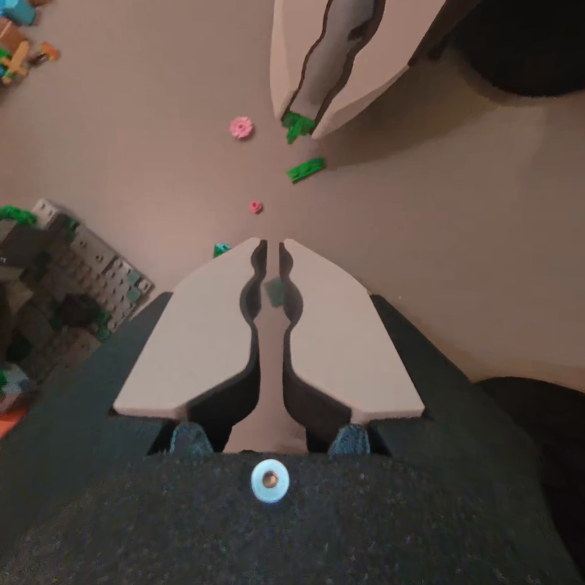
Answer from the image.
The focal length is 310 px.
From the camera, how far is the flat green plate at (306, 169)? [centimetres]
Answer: Depth: 19.3 cm.
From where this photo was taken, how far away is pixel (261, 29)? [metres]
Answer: About 0.207 m.
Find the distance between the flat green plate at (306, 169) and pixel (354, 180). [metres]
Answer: roughly 0.031 m
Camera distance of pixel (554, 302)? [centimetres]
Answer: Looks like 18.0 cm.
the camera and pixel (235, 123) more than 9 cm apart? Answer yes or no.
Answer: yes
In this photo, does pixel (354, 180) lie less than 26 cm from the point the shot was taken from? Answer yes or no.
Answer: yes
